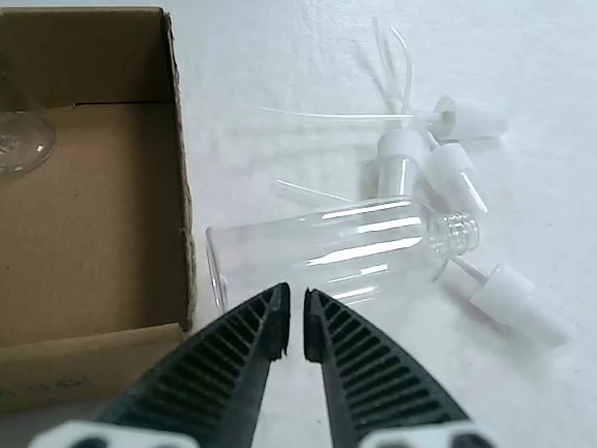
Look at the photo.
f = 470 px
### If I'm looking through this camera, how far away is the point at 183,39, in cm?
That's 28.2 centimeters.

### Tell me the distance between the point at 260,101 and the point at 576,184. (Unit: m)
Just about 0.184 meters.

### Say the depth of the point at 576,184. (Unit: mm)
It's 259 millimeters away.

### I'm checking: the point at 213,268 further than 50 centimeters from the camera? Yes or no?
no

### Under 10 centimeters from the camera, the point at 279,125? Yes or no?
no

